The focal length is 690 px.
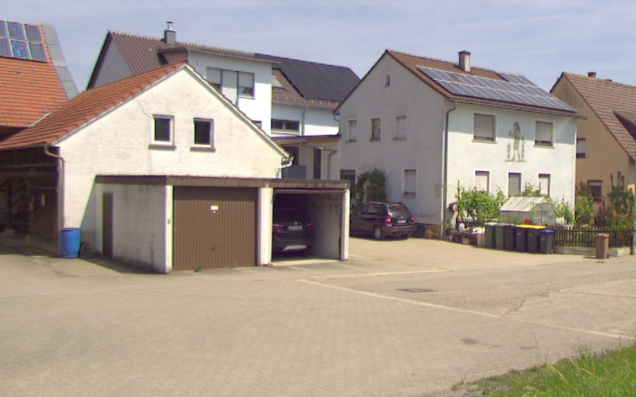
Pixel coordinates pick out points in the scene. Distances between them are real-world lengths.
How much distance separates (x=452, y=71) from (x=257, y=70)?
37.2 feet

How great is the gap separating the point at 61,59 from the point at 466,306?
3086 centimetres

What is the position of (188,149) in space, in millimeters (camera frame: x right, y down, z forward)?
(-4518, -1680, 25413)

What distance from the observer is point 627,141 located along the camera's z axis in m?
41.6

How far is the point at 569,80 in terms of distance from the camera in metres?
45.0

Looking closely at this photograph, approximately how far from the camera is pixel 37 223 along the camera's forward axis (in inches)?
1006

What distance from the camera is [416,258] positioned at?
24.3 metres

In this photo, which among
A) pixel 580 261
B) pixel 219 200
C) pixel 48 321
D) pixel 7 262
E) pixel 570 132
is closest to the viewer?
pixel 48 321

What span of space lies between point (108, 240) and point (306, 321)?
41.9 ft

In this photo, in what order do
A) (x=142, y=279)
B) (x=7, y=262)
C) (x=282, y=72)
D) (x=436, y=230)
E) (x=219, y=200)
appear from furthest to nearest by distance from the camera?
(x=282, y=72) → (x=436, y=230) → (x=7, y=262) → (x=219, y=200) → (x=142, y=279)

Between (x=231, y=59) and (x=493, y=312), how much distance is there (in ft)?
96.1

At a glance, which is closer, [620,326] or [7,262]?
[620,326]

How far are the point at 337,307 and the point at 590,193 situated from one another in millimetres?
35510

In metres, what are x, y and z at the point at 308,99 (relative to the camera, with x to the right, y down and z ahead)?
(-0.47, -5.83, 42.48)

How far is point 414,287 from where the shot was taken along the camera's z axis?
16546mm

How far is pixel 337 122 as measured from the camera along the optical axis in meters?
43.7

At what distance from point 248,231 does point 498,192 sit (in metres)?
17.1

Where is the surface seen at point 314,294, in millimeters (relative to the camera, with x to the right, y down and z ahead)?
(-32, 1989, 14864)

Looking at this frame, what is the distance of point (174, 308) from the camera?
13.0m

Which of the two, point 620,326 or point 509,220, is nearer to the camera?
point 620,326

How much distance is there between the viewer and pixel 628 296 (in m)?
13.9

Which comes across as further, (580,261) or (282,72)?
(282,72)

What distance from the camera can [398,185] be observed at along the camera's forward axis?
1380 inches
